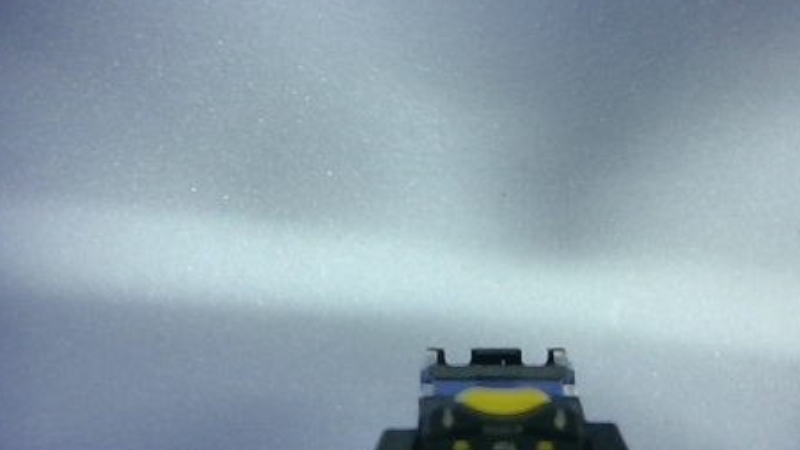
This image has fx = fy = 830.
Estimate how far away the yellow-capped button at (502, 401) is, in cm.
14.6
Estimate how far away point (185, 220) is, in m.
0.211
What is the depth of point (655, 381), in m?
0.231
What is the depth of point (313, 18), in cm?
20.2
